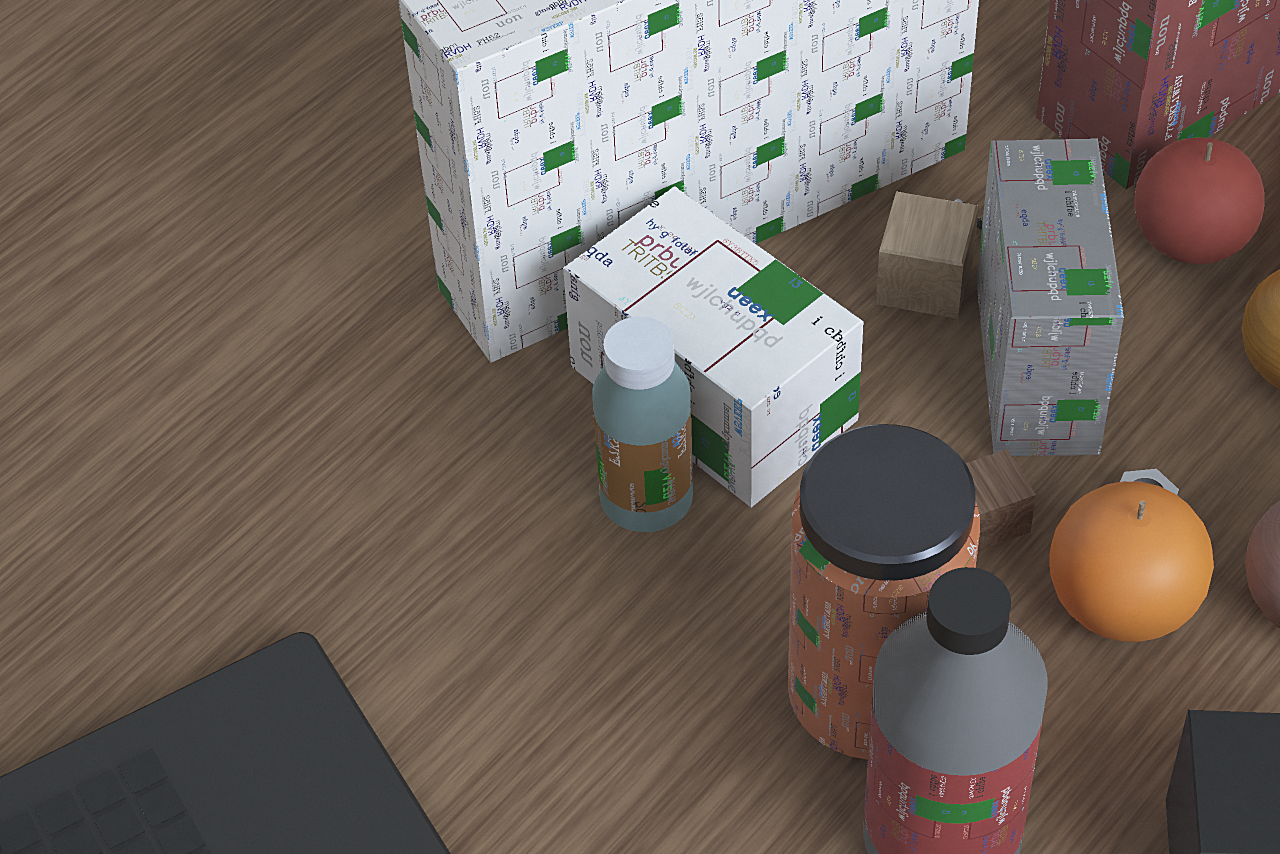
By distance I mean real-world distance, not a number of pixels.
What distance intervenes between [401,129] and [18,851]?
44.7 centimetres

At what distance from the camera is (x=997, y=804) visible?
1.006 meters

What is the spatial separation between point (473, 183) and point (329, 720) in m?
0.243

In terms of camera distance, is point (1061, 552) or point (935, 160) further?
point (935, 160)

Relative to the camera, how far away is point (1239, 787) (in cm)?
100.9

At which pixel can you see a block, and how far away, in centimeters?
(1001, 498), 115.3 centimeters

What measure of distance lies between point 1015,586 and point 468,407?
0.888 ft

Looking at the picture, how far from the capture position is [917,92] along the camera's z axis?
1271 mm

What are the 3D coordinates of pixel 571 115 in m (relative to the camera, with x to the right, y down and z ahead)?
(-0.030, -0.138, 1.153)

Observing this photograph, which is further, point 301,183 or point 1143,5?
point 301,183

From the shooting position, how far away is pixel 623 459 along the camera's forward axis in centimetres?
114.3

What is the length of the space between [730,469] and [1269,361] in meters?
0.252

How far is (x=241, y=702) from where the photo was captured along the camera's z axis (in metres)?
1.118

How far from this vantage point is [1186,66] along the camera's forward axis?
1263 millimetres

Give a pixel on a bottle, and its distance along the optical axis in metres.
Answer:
(954,725), 0.966 metres

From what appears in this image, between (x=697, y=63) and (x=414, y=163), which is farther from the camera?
(x=414, y=163)

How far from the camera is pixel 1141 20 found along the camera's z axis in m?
1.223

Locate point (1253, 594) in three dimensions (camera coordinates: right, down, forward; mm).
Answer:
(263, 72, 1118)

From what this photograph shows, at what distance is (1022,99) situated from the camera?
1.347 metres
